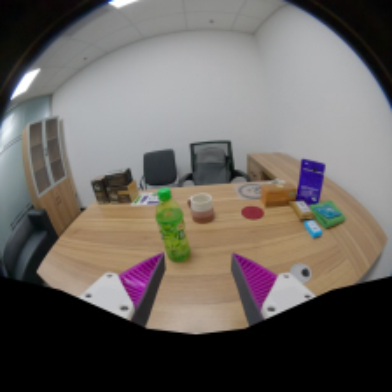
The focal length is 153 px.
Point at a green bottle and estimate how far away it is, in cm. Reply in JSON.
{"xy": [172, 231], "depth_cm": 33.8}
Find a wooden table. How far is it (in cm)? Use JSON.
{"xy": [105, 251], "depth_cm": 42.6}
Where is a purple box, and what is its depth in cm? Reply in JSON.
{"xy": [310, 179], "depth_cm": 50.5}
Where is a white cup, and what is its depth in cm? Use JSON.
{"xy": [202, 207], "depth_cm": 50.6}
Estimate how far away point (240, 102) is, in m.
1.55
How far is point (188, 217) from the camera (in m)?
0.57
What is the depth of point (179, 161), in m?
1.90
